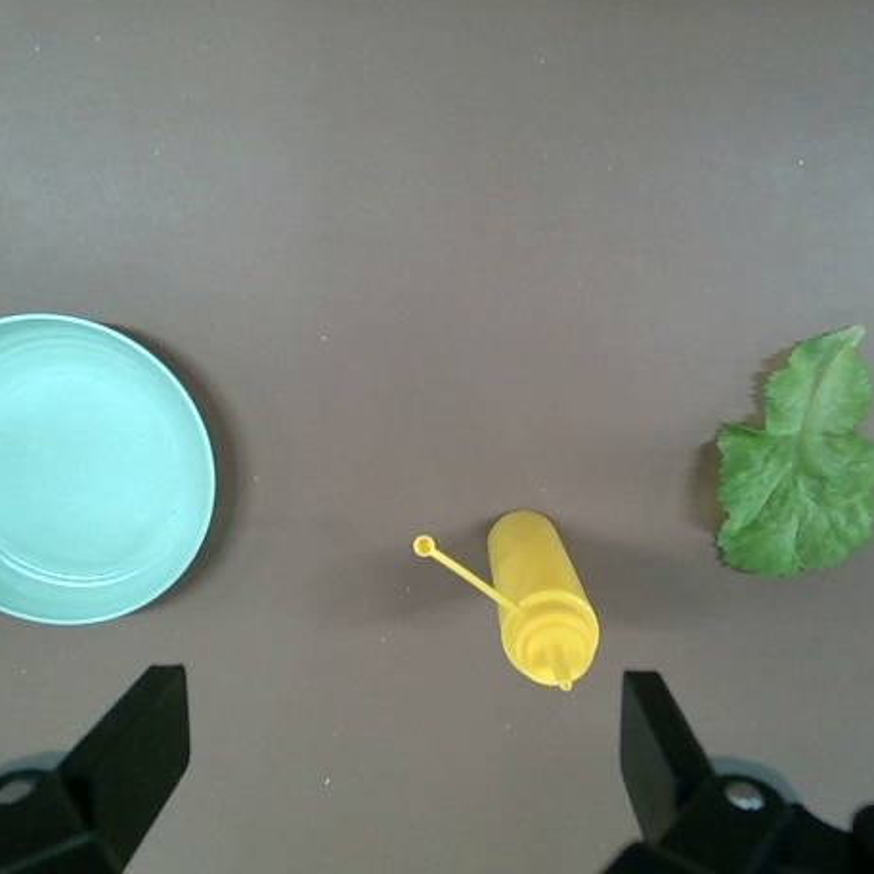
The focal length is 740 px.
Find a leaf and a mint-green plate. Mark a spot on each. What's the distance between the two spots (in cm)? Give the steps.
Leaf: at (802, 480), depth ≈ 47.6 cm
Mint-green plate: at (58, 480), depth ≈ 47.7 cm
Difference across the image ≈ 48.1 cm
Depth difference = 47.7 - 47.6 = 0.1 cm
Total distance = √(difference across the image² + depth difference²) = √(48.1² + 0.1²) = 48.1 cm
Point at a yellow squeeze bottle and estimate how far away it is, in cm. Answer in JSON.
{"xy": [551, 626], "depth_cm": 34.9}
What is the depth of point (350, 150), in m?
0.450
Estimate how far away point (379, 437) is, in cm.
48.1
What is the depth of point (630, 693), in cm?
14.0
